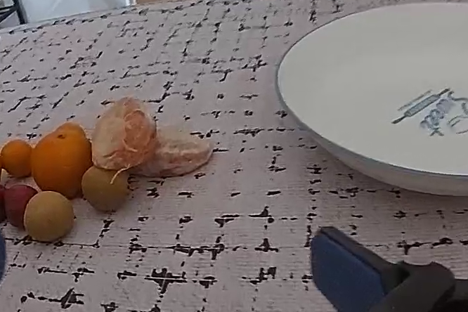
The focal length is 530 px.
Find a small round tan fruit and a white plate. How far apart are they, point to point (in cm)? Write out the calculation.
Small round tan fruit: at (49, 216), depth ≈ 27.2 cm
White plate: at (447, 99), depth ≈ 29.5 cm
Difference across the image ≈ 24.9 cm
Depth difference = 29.5 - 27.2 = 2.3 cm
Total distance = sqrt(difference across the image^2 + depth difference^2) = sqrt(24.9^2 + 2.3^2) = 25.0 cm
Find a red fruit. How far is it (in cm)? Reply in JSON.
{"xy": [18, 194], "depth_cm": 29.0}
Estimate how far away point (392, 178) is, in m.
0.219
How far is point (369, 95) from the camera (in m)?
0.319
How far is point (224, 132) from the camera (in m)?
0.333
